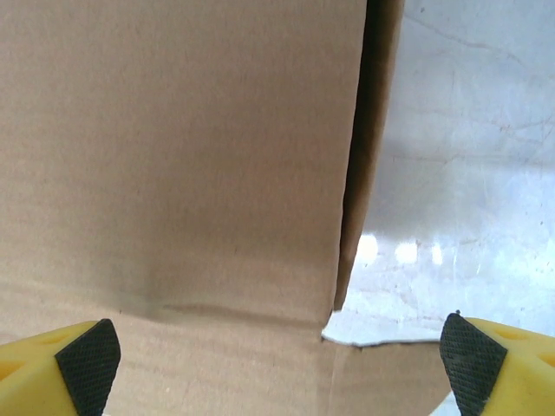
Operator: Vertically, in the gripper's view, how far is the box located at x=187, y=165 from the jaws' center line (m)?
Robot: up by 0.023
Operator: On which side, left or right, of the fingers is the box located at x=187, y=165?
Robot: left
Operator: How far forward must the end effector still travel before its fingertips come level with the box located at x=187, y=165 (m)? Just the number.
Robot: 0.078
